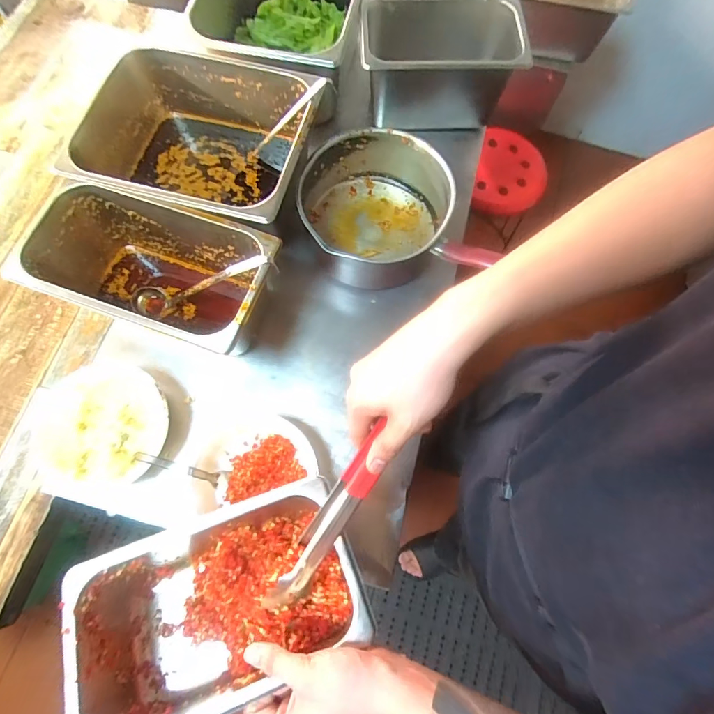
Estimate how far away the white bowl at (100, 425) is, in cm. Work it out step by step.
Edge pixels: (31, 425), (168, 425)
True size ≈ 18.8 cm
Apparent size = 168 - 31 = 137 px
Focal length ≈ 420 px
Depth = focal length * true size / apparent size = 420 * 18.8 / 137 = 57.6 cm
